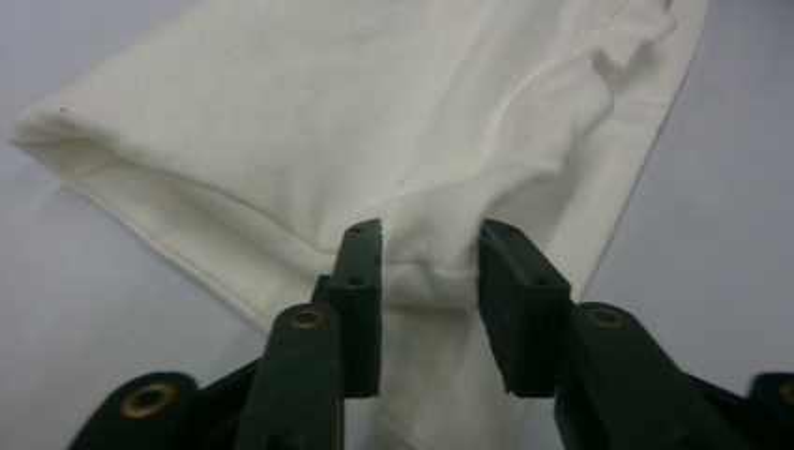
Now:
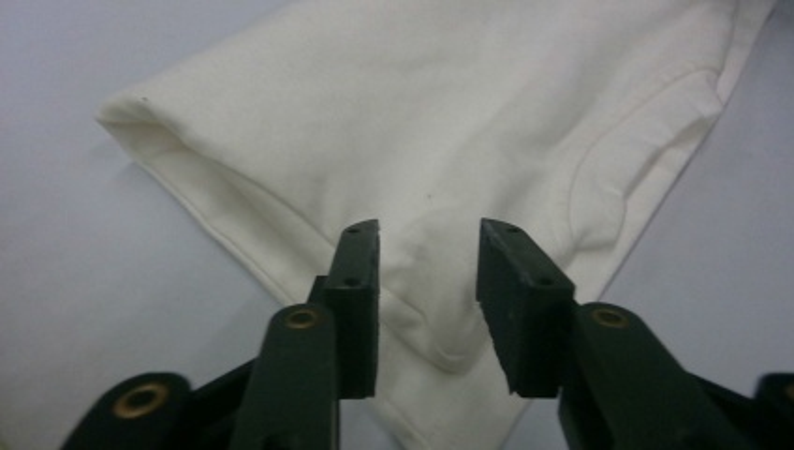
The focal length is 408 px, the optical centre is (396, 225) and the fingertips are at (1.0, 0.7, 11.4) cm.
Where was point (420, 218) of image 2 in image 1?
[395, 203]
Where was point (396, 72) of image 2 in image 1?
[346, 49]
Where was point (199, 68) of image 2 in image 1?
[119, 66]
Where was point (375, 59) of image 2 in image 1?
[321, 36]
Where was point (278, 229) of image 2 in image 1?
[243, 234]
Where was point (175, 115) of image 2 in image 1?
[102, 124]
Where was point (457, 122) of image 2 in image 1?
[419, 97]
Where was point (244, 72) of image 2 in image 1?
[173, 65]
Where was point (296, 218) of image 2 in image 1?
[262, 218]
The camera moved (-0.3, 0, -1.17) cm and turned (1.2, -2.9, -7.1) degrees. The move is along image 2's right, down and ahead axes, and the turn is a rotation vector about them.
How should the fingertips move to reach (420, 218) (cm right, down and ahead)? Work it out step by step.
Match in image 1: (395, 203)
Lens distortion: small
With the camera's turn undone = (395, 203) rotated by (-1.2, 2.9, 7.1) degrees = (418, 213)
Disparity in y = 213 - 218 = -5 px, too small to triangulate
Depth by eye ~ 13.1 cm
Right of the camera = (x - centre x) * depth / focal length = (420 - 396) * 13.1 / 408 = 0.8 cm
Down from the camera = (y - centre y) * depth / focal length = (218 - 225) * 13.1 / 408 = -0.2 cm
From the fingertips = (right, down, depth) - fingertips = (0.8, -0.2, 13.1) - (1.0, 0.7, 11.4) = (-0.2, -0.9, 1.7) cm
Between the fingers? no
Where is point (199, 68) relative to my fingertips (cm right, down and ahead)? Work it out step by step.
Match in image 1: (119, 66)
Lens distortion: small
With the camera's turn undone = (119, 66) rotated by (-1.2, 2.9, 7.1) degrees = (170, 50)
Disparity in x = 170 - 199 = -29 px
Pixels from centre = 170 - 396 = -226 px
Depth = (focal length * move right - pixels from centre * move ahead) / disparity = (408 * (-0.3) - (-226) * (-1.17)) / (-29) = (-122.4 - 264.42) / (-29) = -386.82 / (-29) = 13.3 cm
Right of the camera = (x - centre x) * depth / focal length = (199 - 396) * 13.3 / 408 = -6.4 cm
Down from the camera = (y - centre y) * depth / focal length = (68 - 225) * 13.3 / 408 = -5.1 cm
From the fingertips = (right, down, depth) - fingertips = (-6.4, -5.1, 13.3) - (1.0, 0.7, 11.4) = (-7.4, -5.8, 1.9) cm
Between the fingers? no
